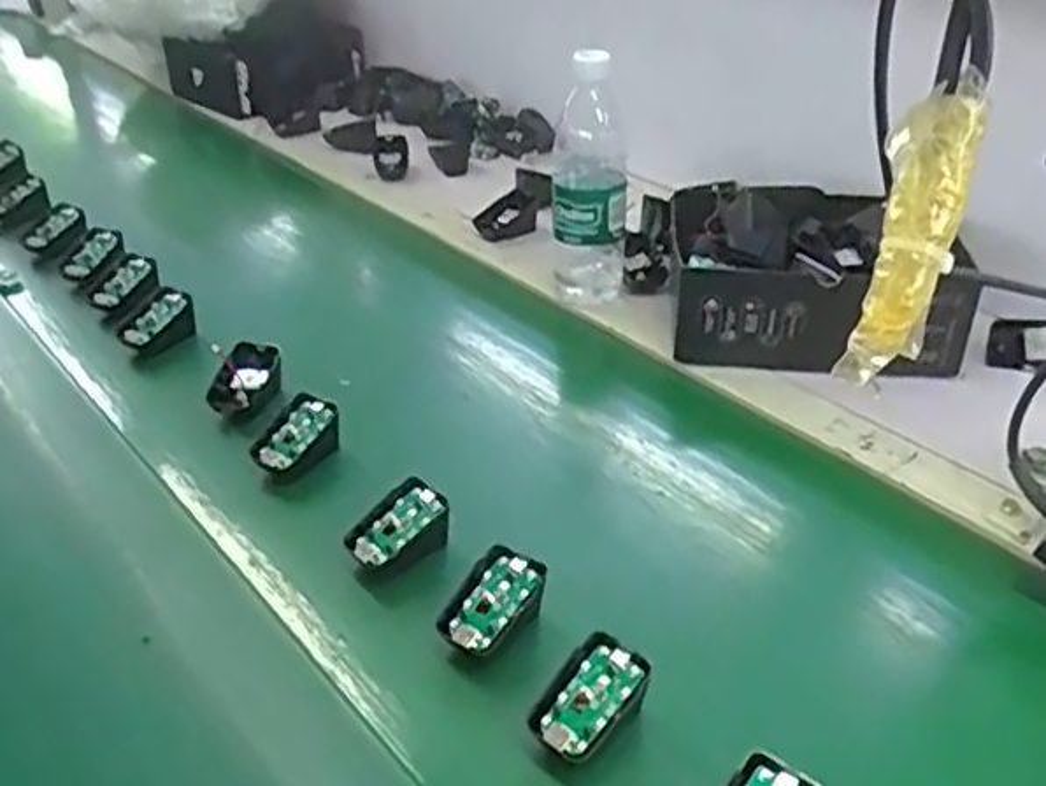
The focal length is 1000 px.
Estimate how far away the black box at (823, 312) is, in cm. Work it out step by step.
Edges: (677, 275), (981, 289)
Physical size ≈ 27.1 cm
Size in pixels = √((981 - 677)² + (289 - 275)²) = 304 px
Distance from the camera = focal length × physical size / size in pixels = 1000 × 27.1 / 304 = 89.1 cm
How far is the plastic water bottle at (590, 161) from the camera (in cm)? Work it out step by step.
Edges: (590, 49), (590, 303)
Physical size ≈ 23.4 cm
Size in pixels = 303 - 49 = 254 px
Distance from the camera = focal length × physical size / size in pixels = 1000 × 23.4 / 254 = 92.1 cm
